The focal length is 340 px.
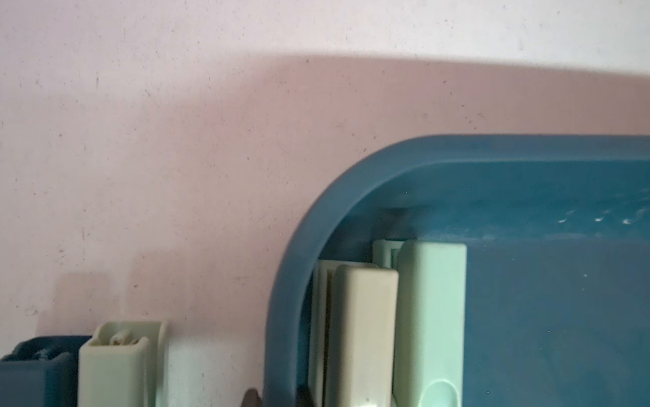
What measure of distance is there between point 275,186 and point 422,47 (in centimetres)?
10.0

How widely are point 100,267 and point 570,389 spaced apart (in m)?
0.222

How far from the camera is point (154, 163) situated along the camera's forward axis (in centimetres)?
13.5

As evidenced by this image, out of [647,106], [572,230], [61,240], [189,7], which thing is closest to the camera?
[61,240]

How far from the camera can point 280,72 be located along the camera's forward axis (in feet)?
0.517

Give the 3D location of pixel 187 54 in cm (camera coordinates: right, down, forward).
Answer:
(-6.2, -6.2, 14.5)

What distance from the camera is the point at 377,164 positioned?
0.312 feet

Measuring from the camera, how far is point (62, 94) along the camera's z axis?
127mm

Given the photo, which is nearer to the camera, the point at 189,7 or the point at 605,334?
the point at 189,7

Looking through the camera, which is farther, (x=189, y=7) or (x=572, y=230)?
(x=572, y=230)

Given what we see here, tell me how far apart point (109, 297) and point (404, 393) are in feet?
0.400

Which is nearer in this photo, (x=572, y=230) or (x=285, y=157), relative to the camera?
(x=285, y=157)

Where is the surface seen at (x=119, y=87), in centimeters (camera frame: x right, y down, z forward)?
(-8.9, -4.7, 13.4)

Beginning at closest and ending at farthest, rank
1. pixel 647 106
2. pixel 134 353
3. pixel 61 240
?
pixel 134 353, pixel 61 240, pixel 647 106

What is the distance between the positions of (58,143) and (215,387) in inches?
4.62

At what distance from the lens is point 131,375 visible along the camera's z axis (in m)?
0.097

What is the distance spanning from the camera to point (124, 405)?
96mm

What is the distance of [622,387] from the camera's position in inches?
7.40

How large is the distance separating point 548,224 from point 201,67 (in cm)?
17.5

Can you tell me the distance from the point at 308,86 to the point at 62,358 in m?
0.142

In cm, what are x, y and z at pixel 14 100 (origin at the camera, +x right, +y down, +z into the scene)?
(-12.8, -4.0, 12.0)

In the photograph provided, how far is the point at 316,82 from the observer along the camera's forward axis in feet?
0.533

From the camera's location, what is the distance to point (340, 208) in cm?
9.1
